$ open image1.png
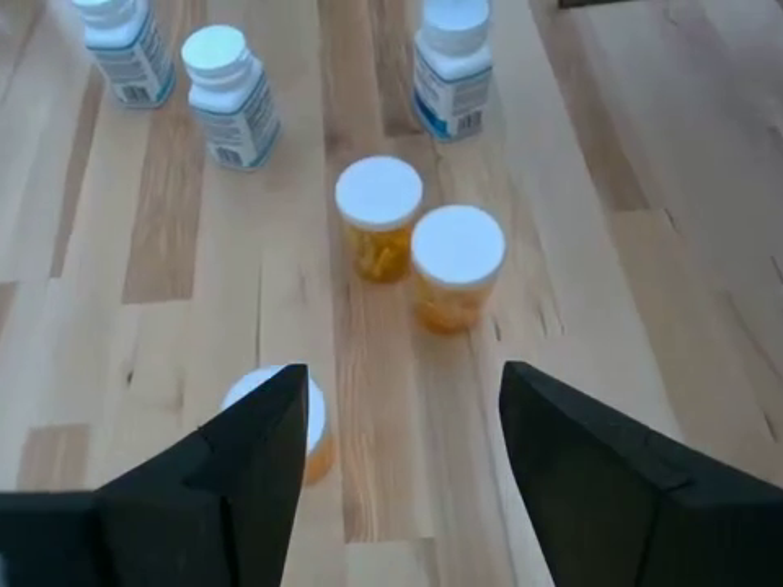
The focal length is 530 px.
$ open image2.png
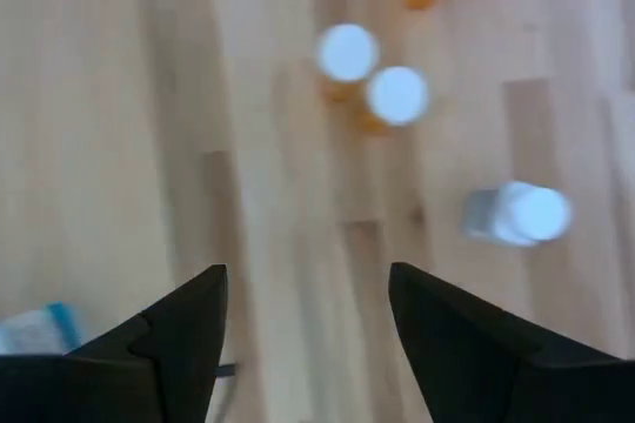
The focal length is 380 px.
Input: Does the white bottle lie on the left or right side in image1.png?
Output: Left.
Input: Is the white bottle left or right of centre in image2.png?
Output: Right.
